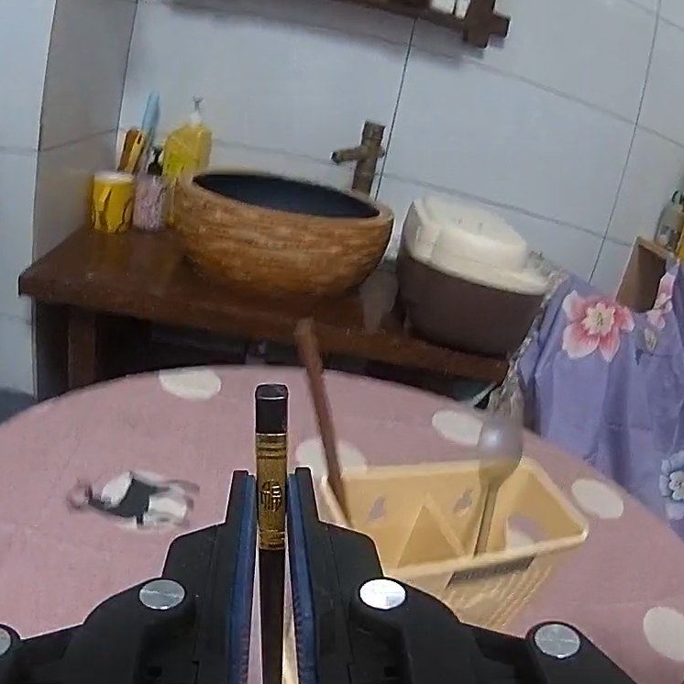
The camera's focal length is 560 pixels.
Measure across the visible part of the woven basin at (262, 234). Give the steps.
Real size ≈ 35.1 cm
Edge pixels: (174, 218), (383, 256)
Size in pixels = √((383 - 174)² + (256 - 218)²) = 212 px
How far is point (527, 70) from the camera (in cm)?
107.5
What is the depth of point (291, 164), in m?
1.205
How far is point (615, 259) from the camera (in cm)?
125.3
